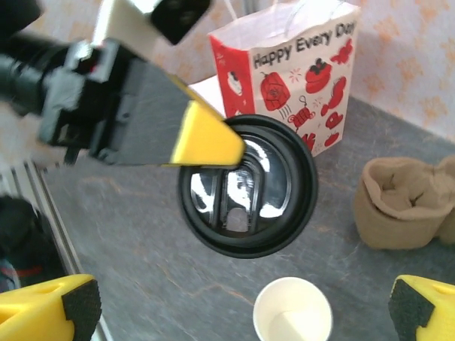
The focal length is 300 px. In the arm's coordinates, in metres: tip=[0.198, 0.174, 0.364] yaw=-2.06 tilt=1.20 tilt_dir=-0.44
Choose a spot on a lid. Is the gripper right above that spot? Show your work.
Lid: pixel (246, 211)
Spot straight below the gripper: below the picture
Gap right in the picture ~ -0.005 m
Gap up in the picture ~ 0.067 m
Picture right, in the arm's axes = (cos(yaw), sin(yaw)) = (cos(-2.06), sin(-2.06)) = (-0.470, -0.883)
Picture up, in the arm's axes = (-sin(yaw), cos(yaw)) = (0.883, -0.470)
Move = gap right * picture right + gap up * picture up = -0.005 * (-0.470, -0.883) + 0.067 * (0.883, -0.470) = (0.062, -0.027) m
Target = tip + move = (0.198, 0.174) + (0.062, -0.027) = (0.260, 0.147) m
Distance to move = sqrt(0.062**2 + (-0.027)**2) = 0.068 m
Lined up (within 0.02 m)? 0.068 >= 0.02, so no
